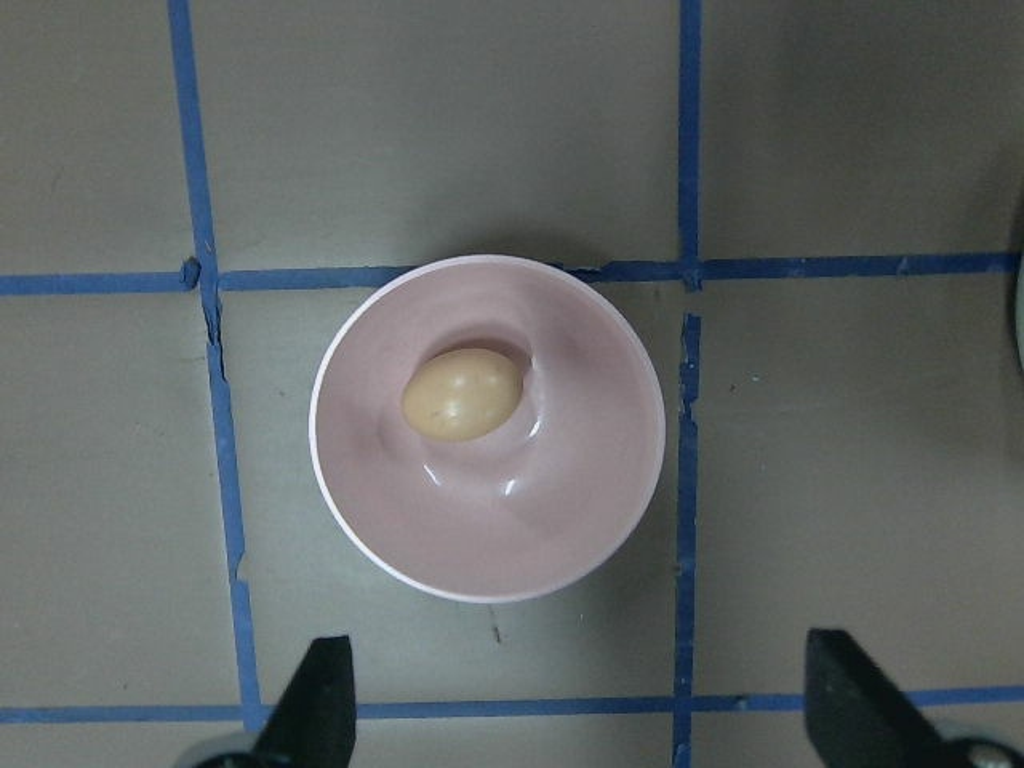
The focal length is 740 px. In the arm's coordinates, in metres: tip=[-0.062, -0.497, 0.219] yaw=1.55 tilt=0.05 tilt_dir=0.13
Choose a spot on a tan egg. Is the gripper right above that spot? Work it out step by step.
Tan egg: pixel (464, 392)
Where the gripper would land: (541, 432)
Error right in the picture ~ -0.036 m
Error up in the picture ~ 0.026 m
Picture right, in the arm's axes = (cos(yaw), sin(yaw)) = (cos(1.55), sin(1.55)) = (0.021, 1.000)
Picture up, in the arm's axes = (-sin(yaw), cos(yaw)) = (-1.000, 0.021)
Move = error right * picture right + error up * picture up = -0.036 * (0.021, 1.000) + 0.026 * (-1.000, 0.021) = (-0.027, -0.035) m
New position = tip + move = (-0.062, -0.497) + (-0.027, -0.035) = (-0.089, -0.532) m
Length of the move = sqrt((-0.027)**2 + (-0.035)**2) = 0.044 m
Lined up (within 0.02 m)? 0.044 >= 0.02, so no
